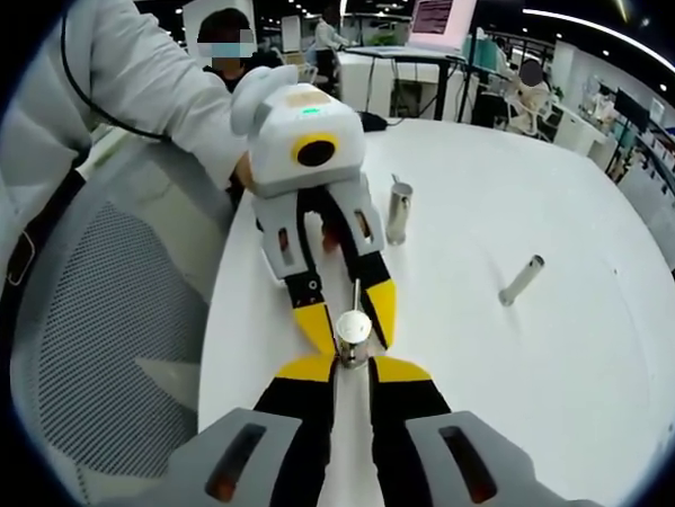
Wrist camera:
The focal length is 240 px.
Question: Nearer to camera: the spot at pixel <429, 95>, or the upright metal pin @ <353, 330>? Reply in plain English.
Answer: The upright metal pin @ <353, 330>, it seems.

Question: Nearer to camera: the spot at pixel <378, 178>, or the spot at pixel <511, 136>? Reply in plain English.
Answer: The spot at pixel <378, 178>, it seems.

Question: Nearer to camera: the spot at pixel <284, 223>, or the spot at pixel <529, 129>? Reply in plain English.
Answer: The spot at pixel <284, 223>, it seems.

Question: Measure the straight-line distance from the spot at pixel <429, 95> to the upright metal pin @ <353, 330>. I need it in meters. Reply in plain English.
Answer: About 2.21 meters, straight-line.

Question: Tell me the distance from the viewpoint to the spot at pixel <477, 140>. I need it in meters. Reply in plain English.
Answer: It's 0.42 meters away.

